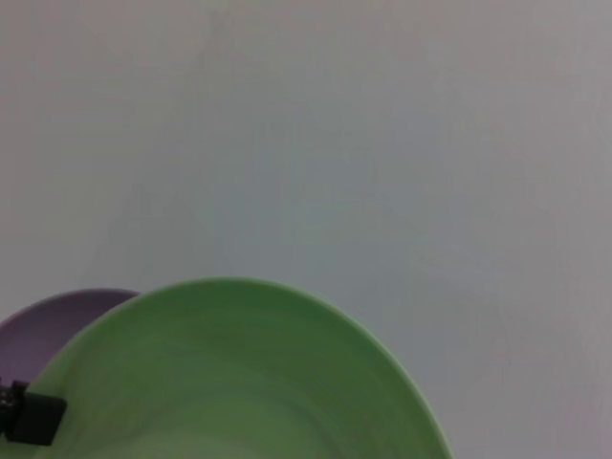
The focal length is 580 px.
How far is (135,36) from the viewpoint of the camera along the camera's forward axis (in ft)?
2.270

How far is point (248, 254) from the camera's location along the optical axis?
1.937 feet

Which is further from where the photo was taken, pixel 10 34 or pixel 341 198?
pixel 10 34

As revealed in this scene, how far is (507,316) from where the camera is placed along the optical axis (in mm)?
532

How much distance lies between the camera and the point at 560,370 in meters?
0.511

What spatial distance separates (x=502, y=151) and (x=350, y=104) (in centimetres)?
16.4

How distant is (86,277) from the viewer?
60.8 cm

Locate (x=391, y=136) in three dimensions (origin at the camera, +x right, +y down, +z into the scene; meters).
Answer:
(0.082, -0.099, 0.603)

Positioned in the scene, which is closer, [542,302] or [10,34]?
[542,302]

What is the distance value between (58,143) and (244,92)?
219 mm

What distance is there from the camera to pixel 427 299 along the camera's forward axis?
54.8 centimetres

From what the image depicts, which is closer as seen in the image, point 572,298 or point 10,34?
point 572,298

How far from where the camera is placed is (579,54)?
0.593 meters

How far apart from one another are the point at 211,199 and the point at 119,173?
0.113 meters

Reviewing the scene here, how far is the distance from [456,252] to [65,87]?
484mm

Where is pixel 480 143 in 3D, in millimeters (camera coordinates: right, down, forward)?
(169, -87, 584)

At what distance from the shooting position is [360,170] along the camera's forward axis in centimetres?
59.8

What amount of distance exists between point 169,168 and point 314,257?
0.192 metres

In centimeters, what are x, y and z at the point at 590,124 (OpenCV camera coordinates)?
(27.1, -10.3, 57.0)

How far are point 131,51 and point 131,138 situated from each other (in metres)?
0.114

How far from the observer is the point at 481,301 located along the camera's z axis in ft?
1.770
